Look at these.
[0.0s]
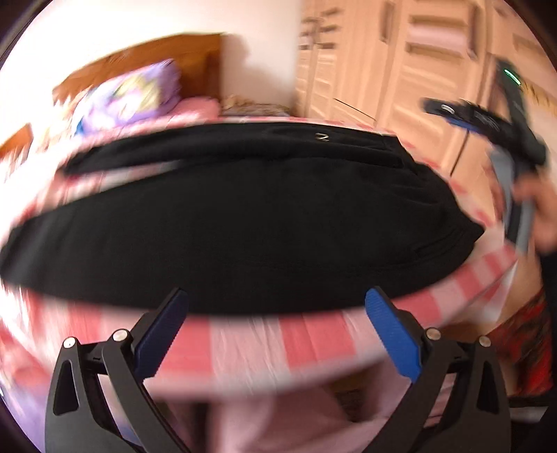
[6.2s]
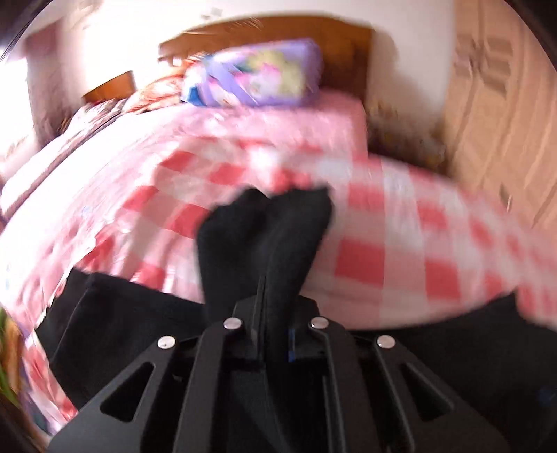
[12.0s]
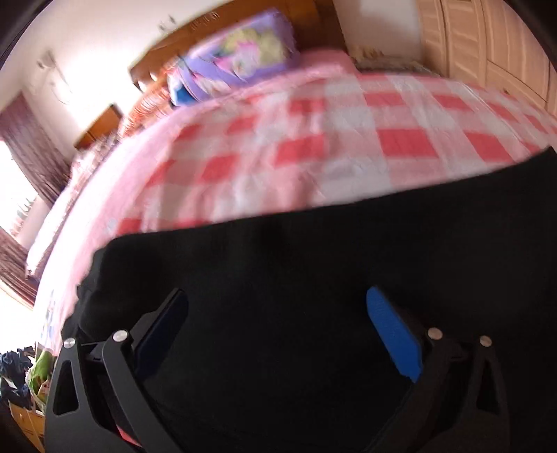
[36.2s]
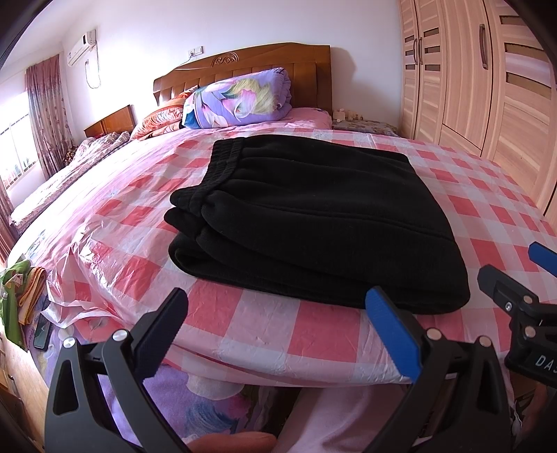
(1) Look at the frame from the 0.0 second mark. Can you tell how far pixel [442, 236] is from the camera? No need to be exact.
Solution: 231 mm.
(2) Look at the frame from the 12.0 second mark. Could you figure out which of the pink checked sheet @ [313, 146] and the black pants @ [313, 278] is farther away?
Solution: The pink checked sheet.
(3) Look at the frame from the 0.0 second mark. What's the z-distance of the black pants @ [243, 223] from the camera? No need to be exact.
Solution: 236 mm.
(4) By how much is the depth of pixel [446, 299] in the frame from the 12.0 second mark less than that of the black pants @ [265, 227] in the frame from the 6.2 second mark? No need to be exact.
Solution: 155 mm.
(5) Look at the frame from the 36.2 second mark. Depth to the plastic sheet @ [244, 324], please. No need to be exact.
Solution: 181 mm.
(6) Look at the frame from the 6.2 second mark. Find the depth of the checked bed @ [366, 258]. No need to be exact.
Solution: 234 mm.
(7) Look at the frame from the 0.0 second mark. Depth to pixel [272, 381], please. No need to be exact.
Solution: 136 mm.
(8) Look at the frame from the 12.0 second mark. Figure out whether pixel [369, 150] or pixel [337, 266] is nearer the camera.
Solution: Pixel [337, 266].
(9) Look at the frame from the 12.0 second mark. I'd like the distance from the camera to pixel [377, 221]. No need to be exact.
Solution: 131 mm.
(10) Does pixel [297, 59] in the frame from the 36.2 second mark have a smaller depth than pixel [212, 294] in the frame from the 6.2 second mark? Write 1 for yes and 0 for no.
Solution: 0
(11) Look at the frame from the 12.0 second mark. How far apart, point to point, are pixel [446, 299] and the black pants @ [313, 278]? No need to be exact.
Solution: 84 mm.
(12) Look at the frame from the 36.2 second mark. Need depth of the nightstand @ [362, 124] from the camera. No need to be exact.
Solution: 1440 mm.
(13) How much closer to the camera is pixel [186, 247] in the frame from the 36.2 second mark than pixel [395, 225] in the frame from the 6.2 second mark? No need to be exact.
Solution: 63 mm.
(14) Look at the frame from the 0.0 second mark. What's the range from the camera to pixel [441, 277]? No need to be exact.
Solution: 196 mm.
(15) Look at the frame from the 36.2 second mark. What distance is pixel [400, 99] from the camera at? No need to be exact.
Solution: 1367 mm.
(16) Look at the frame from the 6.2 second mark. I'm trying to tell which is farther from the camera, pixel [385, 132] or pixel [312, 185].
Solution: Pixel [385, 132].
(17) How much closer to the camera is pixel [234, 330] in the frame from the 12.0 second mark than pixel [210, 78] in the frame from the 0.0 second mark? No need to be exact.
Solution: 1195 mm.
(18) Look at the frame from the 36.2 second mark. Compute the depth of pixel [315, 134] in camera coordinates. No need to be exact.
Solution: 544 mm.
